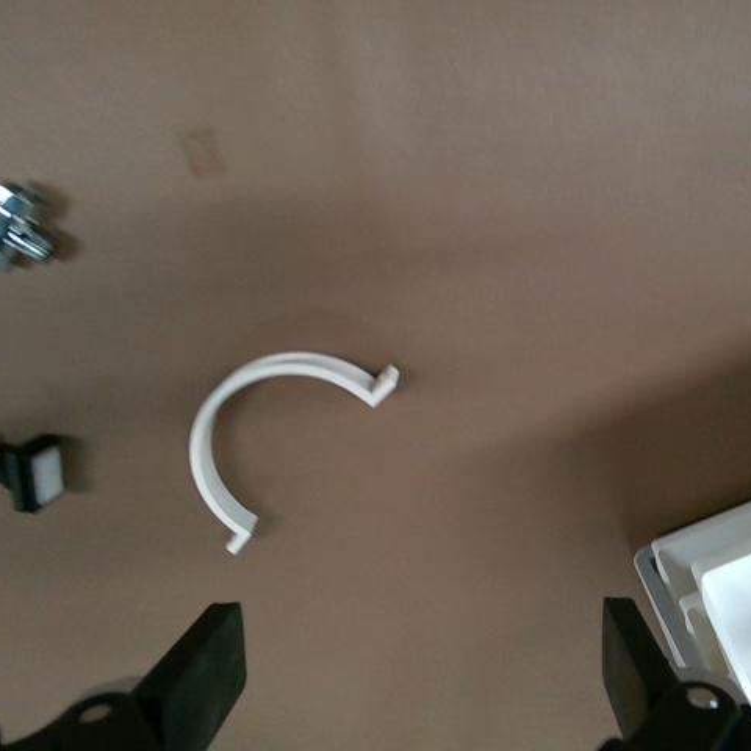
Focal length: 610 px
1. how far forward must the claw go to be level with the small white-faced switch at (21, 474)
Measure in centimetres. Leave out the unit.
26.3
2. Need the left-right offset of the small metal bolt at (14, 227) wrt the fingertips. Measure in centimetres. Leave out the unit. Positive means right.
-27.8
3. In the gripper's own coordinates, how far up or down is the small metal bolt at (14, 227) from its approach axis? Measure in centimetres. Leave out the unit. Positive means up.
14.1
4. Estimate the left/right move needed to align the gripper with the white C-shaped plastic clip at (208, 426). Measure in centimetres. Leave out the unit. Count right as positive.
-18.2
5. Lateral offset, tool tip to the small white-faced switch at (21, 474)? Measure in centimetres. Leave out the unit. Positive means right.
-30.8
